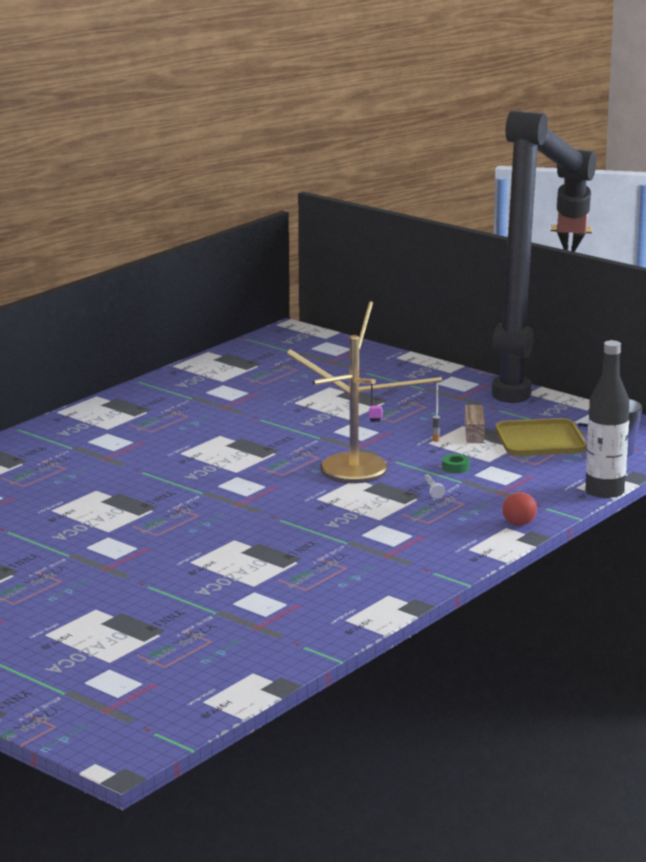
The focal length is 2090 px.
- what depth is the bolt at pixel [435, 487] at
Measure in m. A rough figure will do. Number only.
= 4.0
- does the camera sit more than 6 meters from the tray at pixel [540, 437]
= No
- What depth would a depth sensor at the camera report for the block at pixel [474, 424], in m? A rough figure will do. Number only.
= 4.2
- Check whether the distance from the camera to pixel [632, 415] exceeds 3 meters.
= Yes
